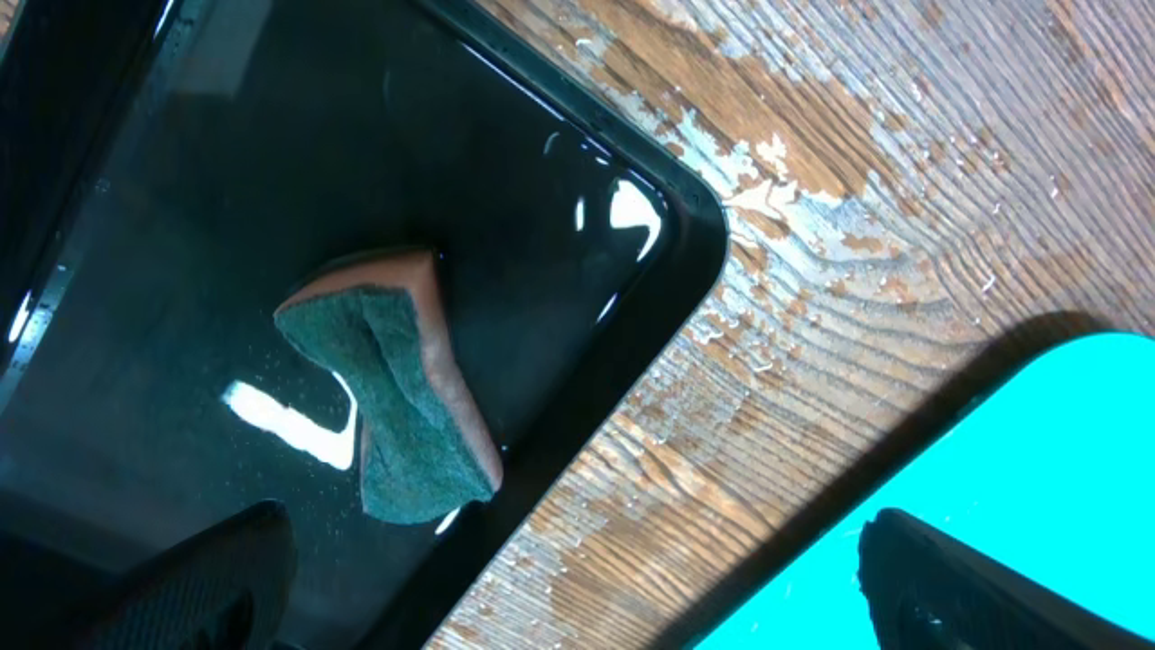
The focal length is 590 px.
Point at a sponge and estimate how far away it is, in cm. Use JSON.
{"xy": [358, 322], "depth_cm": 18.1}
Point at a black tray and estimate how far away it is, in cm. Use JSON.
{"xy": [213, 172], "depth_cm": 19.0}
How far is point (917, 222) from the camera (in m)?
0.226
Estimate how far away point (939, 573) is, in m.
0.076
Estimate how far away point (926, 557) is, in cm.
7.9
